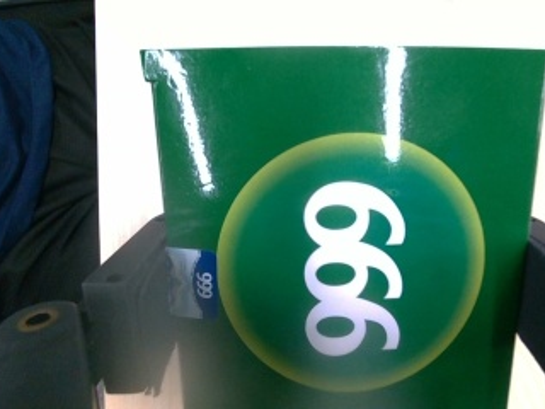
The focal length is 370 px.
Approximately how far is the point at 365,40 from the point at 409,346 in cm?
33.0

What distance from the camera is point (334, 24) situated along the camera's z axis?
34.4 cm

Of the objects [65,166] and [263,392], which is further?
[65,166]

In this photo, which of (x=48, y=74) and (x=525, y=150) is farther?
(x=48, y=74)

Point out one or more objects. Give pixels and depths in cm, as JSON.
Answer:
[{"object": "green card", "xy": [348, 212], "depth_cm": 7.3}]

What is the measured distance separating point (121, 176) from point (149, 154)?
30 mm

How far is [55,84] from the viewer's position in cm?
42.1

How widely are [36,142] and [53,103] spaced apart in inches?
1.95

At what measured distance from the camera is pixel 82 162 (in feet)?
1.349

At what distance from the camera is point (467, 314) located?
0.247ft

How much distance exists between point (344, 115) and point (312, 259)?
0.029 m

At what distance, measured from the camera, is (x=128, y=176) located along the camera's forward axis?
338mm

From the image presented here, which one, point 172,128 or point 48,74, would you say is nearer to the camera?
point 172,128

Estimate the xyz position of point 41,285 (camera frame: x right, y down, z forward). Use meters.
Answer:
(-0.230, 0.081, 0.394)

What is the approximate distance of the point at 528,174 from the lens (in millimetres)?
69

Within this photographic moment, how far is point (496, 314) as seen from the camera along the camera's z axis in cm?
7.6

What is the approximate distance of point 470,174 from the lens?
70 millimetres

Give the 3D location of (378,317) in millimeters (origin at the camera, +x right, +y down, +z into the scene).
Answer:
(22, 24, 76)
